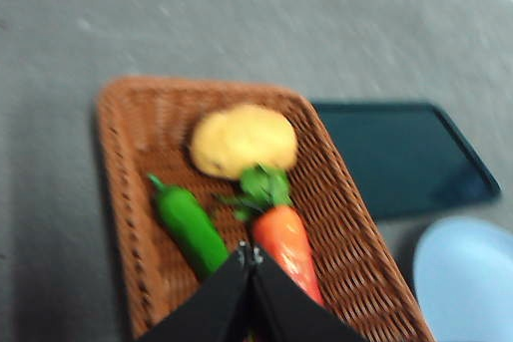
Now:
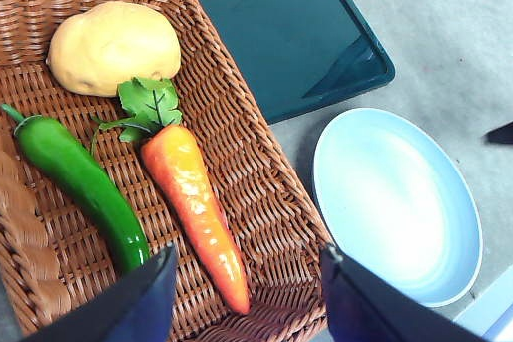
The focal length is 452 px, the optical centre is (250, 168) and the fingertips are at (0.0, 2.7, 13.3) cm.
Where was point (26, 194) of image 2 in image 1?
[154, 250]
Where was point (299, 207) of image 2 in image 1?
[400, 300]
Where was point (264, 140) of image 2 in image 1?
[367, 230]
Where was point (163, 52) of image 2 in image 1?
[282, 146]
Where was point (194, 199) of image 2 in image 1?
[297, 276]
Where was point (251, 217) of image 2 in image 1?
[347, 305]
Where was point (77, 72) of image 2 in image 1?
[211, 156]
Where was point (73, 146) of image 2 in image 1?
[199, 213]
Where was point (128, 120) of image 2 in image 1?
[245, 199]
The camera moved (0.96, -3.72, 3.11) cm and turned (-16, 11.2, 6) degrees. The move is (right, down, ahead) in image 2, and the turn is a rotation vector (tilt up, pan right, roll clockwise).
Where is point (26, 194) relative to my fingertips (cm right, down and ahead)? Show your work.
In image 1: (154, 250)
Lens distortion: small
Corrected for the turn = (154, 250) rotated by (16, -11.2, -6) degrees = (61, 139)
Disparity in y = 139 - 194 = -55 px
Pixels from centre = 139 - 168 = -29 px
Depth = (focal length * move down - pixels from centre * move ahead) / disparity = (452 * (-3.72) - (-29) * 3.11) / (-55) = (-1681.44 - (-90.19)) / (-55) = -1591.25 / (-55) = 28.9 cm
Right of the camera = (x - centre x) * depth / focal length = (26 - 250) * 28.9 / 452 = -14.3 cm
Down from the camera = (y - centre y) * depth / focal length = (194 - 168) * 28.9 / 452 = 1.7 cm
Offset = (right, down, depth) - fingertips = (-14.3, 1.7, 28.9) - (0.0, 2.7, 13.3) = (-14.3, -1.0, 15.6) cm
Between the fingers? no
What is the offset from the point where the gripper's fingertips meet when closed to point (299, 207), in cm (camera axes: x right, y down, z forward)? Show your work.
In image 1: (400, 300)
Lens distortion: small
Corrected for the turn = (400, 300) rotated by (16, -11.2, -6) degrees = (308, 157)
Disparity in y = 157 - 207 = -50 px
Pixels from centre = 157 - 168 = -11 px
Depth = (focal length * move down - pixels from centre * move ahead) / disparity = (452 * (-3.72) - (-11) * 3.11) / (-50) = (-1681.44 - (-34.21)) / (-50) = -1647.23 / (-50) = 32.9 cm
Right of the camera = (x - centre x) * depth / focal length = (299 - 250) * 32.9 / 452 = 3.6 cm
Down from the camera = (y - centre y) * depth / focal length = (207 - 168) * 32.9 / 452 = 2.8 cm
Offset = (right, down, depth) - fingertips = (3.6, 2.8, 32.9) - (0.0, 2.7, 13.3) = (3.6, 0.1, 19.6) cm
Between the fingers? no
